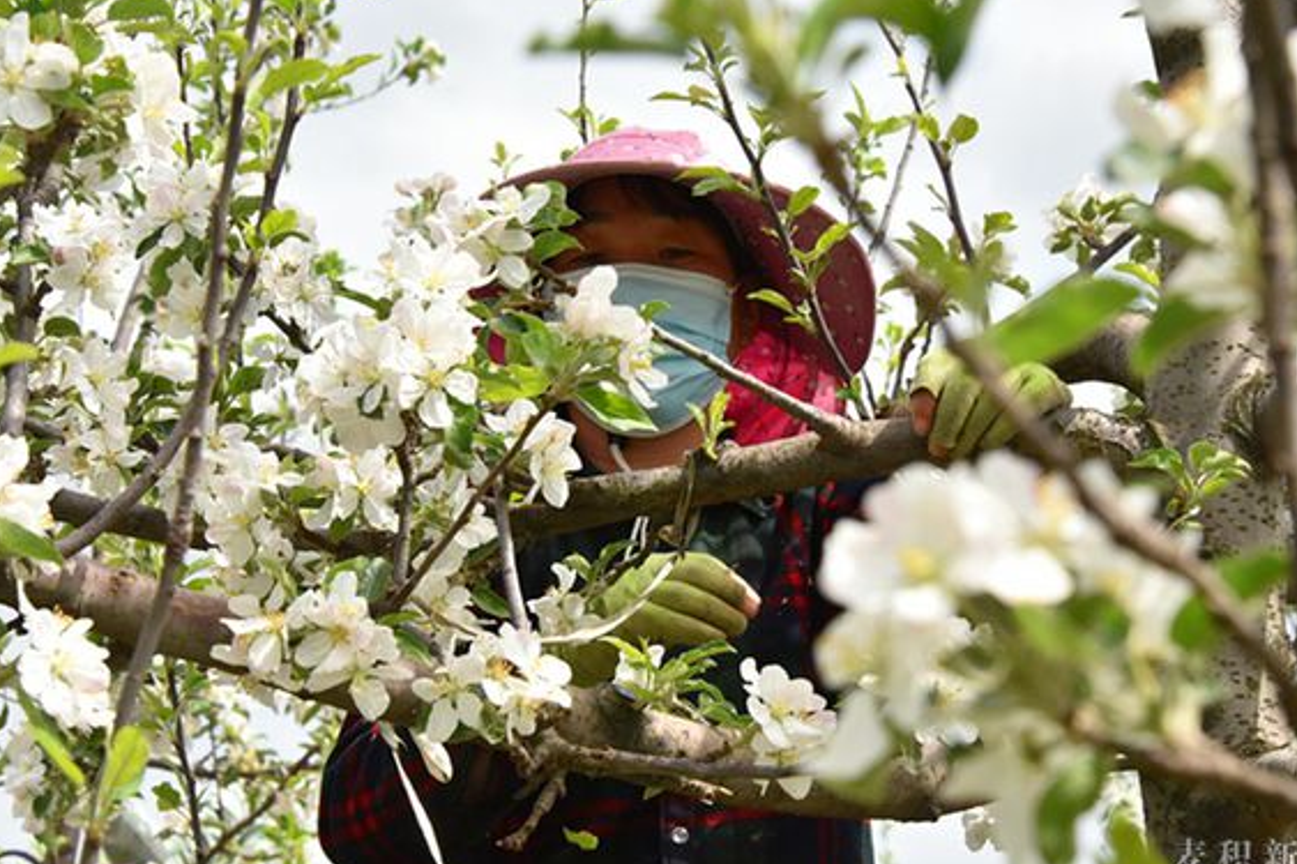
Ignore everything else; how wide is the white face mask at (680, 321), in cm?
15.0 cm
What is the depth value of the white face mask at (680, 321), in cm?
243.9 cm
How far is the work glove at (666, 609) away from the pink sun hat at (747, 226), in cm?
65.2 cm
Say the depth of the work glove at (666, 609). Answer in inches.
75.8 in
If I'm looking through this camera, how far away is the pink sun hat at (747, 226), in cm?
249.9 cm
